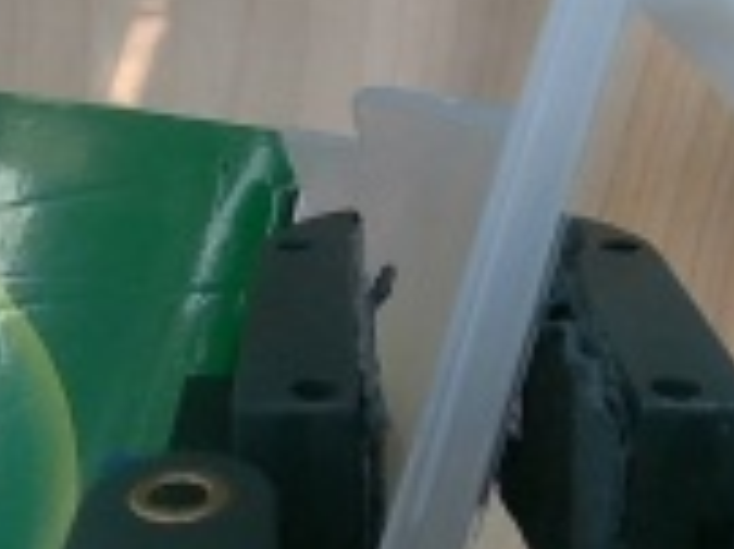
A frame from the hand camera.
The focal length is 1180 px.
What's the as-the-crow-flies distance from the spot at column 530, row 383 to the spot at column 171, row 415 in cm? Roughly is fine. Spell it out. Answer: three centimetres
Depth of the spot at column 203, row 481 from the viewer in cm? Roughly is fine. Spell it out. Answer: eight centimetres
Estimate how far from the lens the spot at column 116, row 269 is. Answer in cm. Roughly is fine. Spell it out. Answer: eleven centimetres
